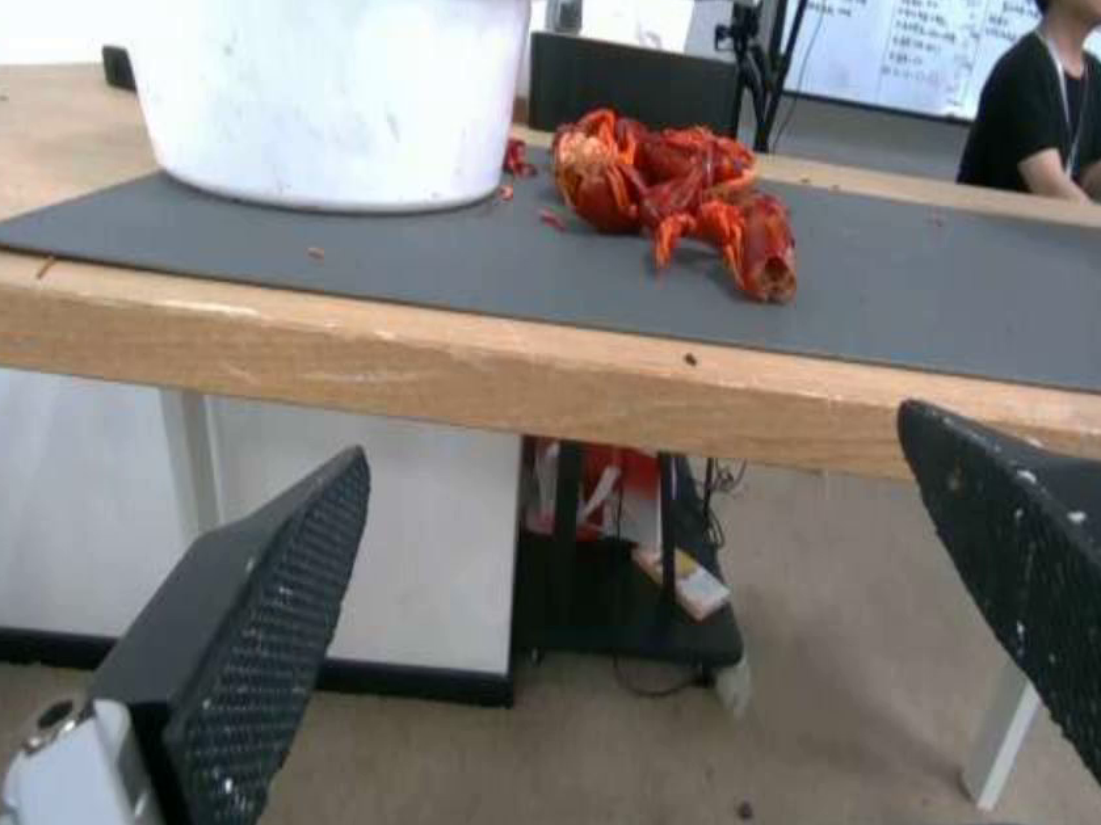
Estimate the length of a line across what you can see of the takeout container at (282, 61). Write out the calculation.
Actual span ~ 18.4 cm
Opposite edges: (133, 61), (520, 61)
Span in the image = 520 - 133 = 387 px
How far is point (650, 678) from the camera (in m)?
1.204
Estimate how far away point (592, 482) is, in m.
1.309
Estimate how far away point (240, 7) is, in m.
0.259
